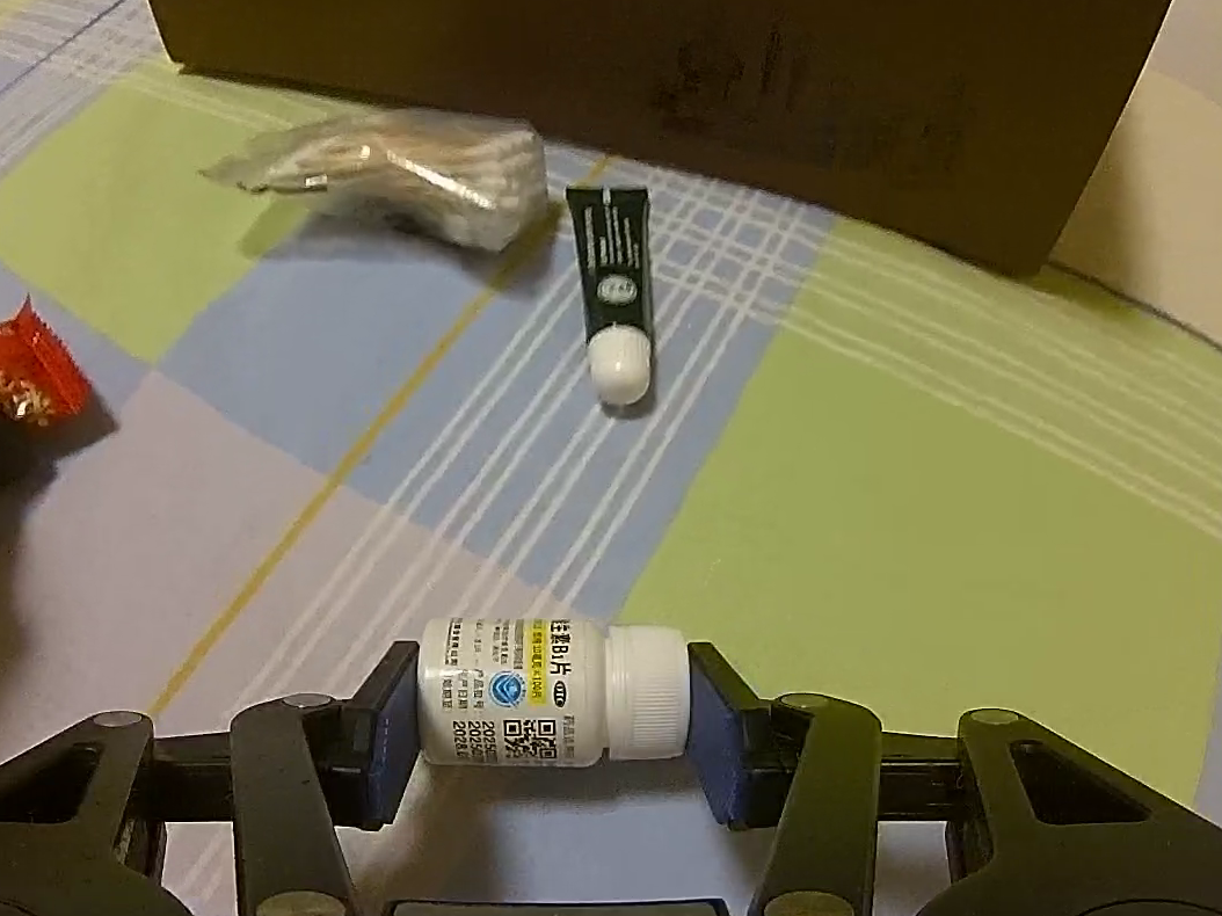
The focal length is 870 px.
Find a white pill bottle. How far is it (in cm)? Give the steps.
Location: (507, 692)
Endpoints: (552, 764), (554, 619)
Size in pixels = √((554 − 552)² + (764 − 619)²) = 145 px
True size ≈ 2.3 cm
Distance from the camera = focal length × true size ÷ size in pixels = 870 × 2.3 ÷ 145 = 13.8 cm
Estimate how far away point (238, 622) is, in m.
0.188
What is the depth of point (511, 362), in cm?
22.6
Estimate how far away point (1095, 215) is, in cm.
25.3
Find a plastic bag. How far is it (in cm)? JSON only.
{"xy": [468, 179], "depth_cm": 22.6}
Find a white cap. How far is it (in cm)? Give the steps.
Location: (648, 666)
Endpoints: (646, 626), (646, 758)
Size in pixels = 758 − 626 = 132 px
True size ≈ 2.1 cm
Distance from the camera = focal length × true size ÷ size in pixels = 870 × 2.1 ÷ 132 = 13.8 cm
